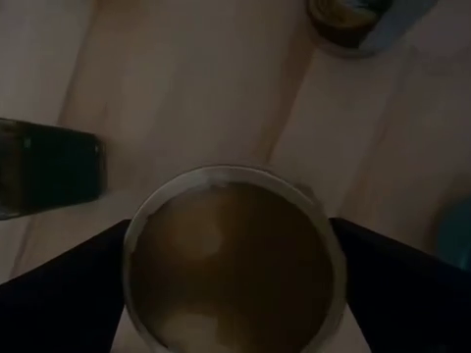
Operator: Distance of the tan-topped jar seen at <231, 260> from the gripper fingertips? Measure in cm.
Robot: Approximately 1.9 cm.
